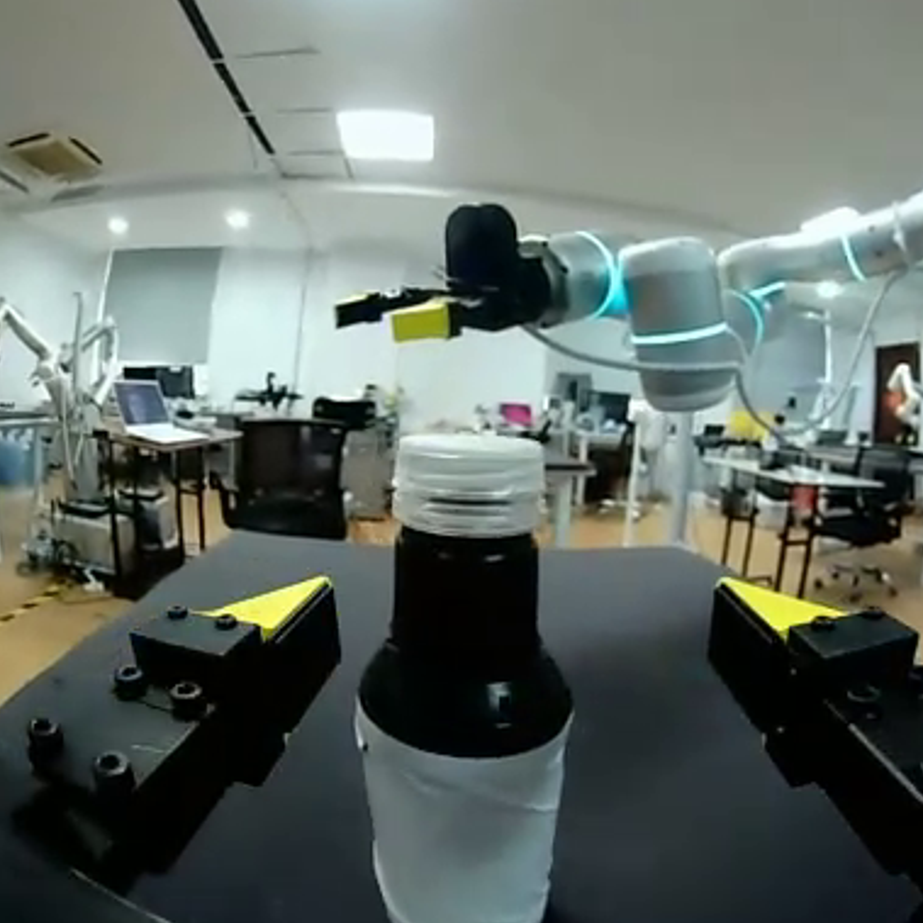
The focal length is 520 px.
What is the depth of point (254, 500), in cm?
161.5
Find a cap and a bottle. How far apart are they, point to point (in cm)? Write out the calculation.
Cap: pixel (461, 483), depth ≈ 11.6 cm
Bottle: pixel (461, 700), depth ≈ 10.5 cm
Offset across the image ≈ 5.1 cm
Depth offset = 11.6 − 10.5 = 1.1 cm
Distance = √(offset across the image² + depth offset²) = √(5.1² + 1.1²) = 5.2 cm
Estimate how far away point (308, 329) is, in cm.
364.7
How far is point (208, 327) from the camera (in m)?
3.455
